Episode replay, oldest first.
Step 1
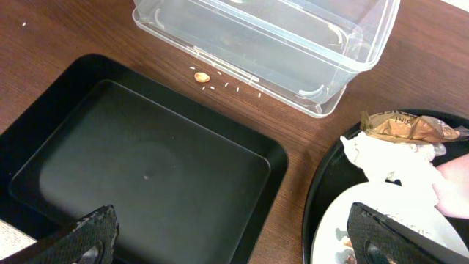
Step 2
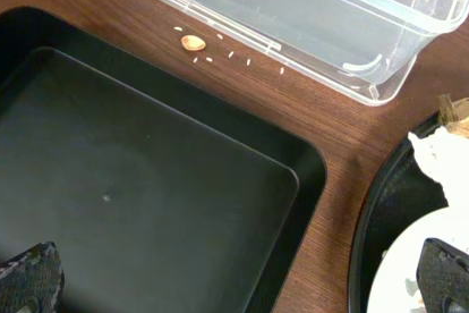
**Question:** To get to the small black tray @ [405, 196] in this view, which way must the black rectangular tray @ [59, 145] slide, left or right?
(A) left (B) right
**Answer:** B

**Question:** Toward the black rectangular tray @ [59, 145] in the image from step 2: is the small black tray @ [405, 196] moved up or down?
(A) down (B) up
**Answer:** B

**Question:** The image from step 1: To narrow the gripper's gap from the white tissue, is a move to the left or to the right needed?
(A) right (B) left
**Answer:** A

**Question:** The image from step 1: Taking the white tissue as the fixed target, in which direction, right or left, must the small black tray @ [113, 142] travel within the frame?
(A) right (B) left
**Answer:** A

